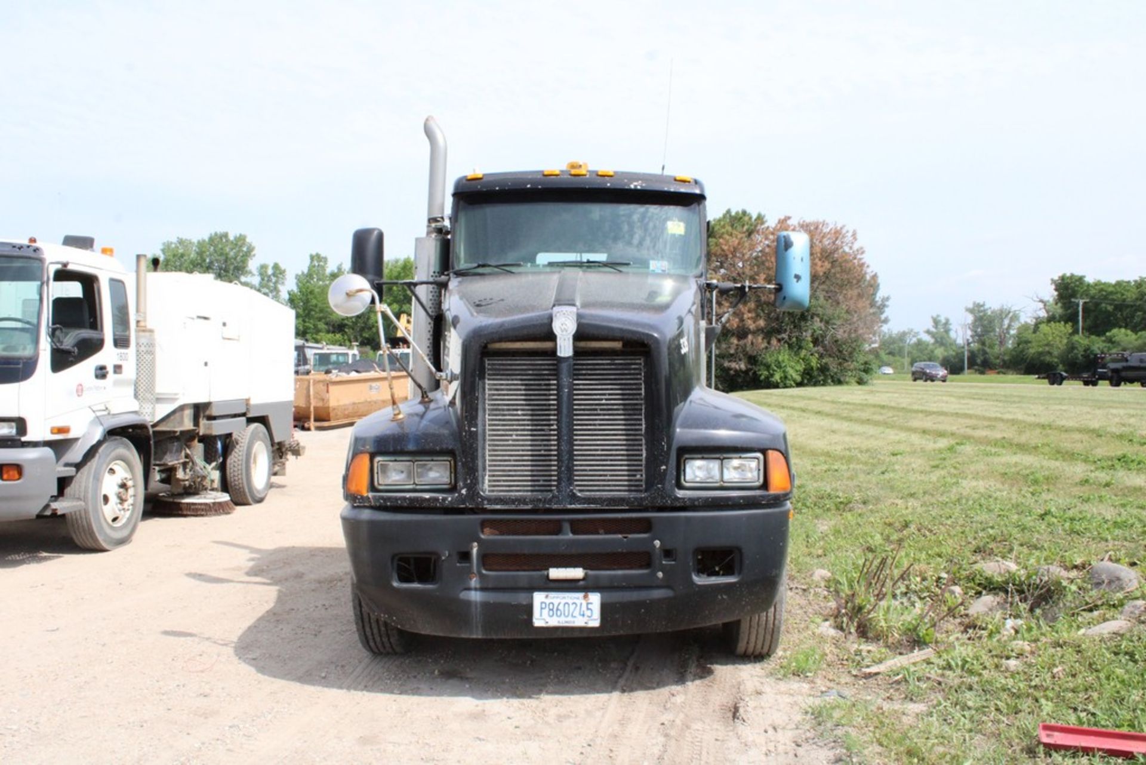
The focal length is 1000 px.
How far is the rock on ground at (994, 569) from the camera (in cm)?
635.9
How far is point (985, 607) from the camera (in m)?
5.88
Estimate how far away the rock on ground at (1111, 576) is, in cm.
587.1
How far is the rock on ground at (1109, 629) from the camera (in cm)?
504.7
